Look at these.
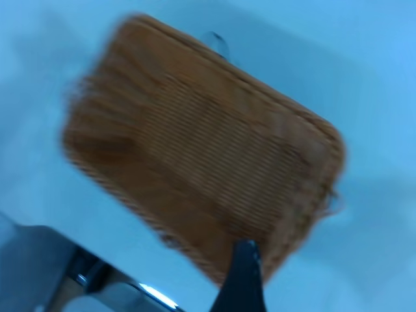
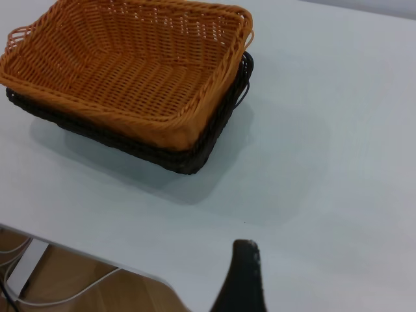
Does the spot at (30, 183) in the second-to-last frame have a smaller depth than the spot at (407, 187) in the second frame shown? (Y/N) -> N
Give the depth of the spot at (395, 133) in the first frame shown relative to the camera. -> approx. 492 mm
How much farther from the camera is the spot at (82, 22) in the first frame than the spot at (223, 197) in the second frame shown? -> 107 mm
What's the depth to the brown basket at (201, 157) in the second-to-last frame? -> approx. 533 mm
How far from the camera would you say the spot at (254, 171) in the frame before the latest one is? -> approx. 513 mm
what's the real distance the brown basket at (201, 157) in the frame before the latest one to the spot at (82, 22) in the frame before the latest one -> approx. 290 mm
